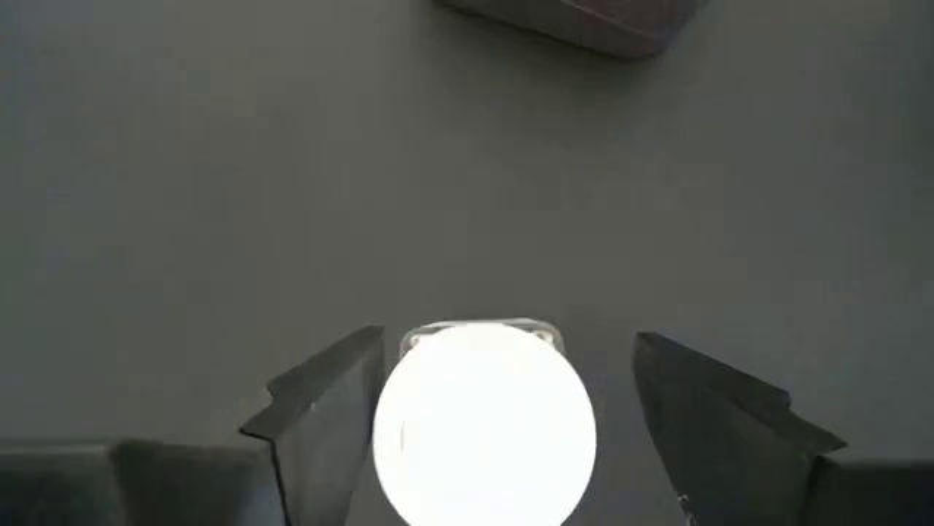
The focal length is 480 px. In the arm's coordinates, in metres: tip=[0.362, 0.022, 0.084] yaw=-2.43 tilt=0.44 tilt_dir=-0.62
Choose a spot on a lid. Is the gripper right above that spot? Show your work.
Lid: at (485, 424)
Going straight down, the gripper lands at: (514, 346)
Offset right in the picture ≈ -0.006 m
Offset up in the picture ≈ -0.015 m
Picture right, in the arm's axes = (cos(yaw), sin(yaw)) = (cos(-2.43), sin(-2.43)) = (-0.757, -0.653)
Picture up, in the arm's axes = (-sin(yaw), cos(yaw)) = (0.653, -0.757)
Move = offset right * picture right + offset up * picture up = -0.006 * (-0.757, -0.653) + (-0.015) * (0.653, -0.757) = (-0.005, 0.015) m
Target = tip + move = (0.362, 0.022) + (-0.005, 0.015) = (0.357, 0.037) m
Length of the move = sqrt((-0.005)^2 + 0.015^2) = 0.016 m
Lined up (within 0.02 m)? 0.016 < 0.02, so yes
